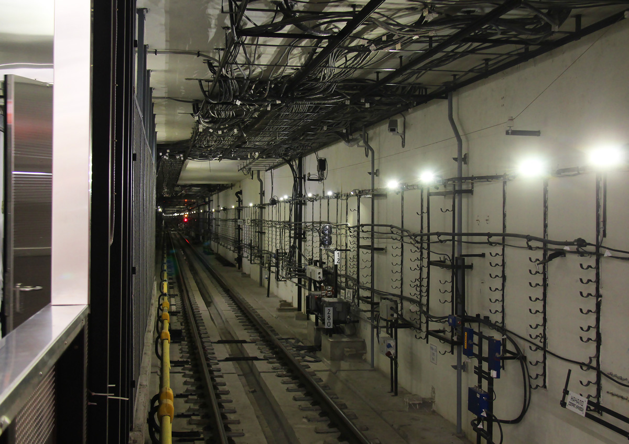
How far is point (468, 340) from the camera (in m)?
5.914
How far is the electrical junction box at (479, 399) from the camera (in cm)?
550.0
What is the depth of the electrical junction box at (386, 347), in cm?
783.6
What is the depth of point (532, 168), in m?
5.191
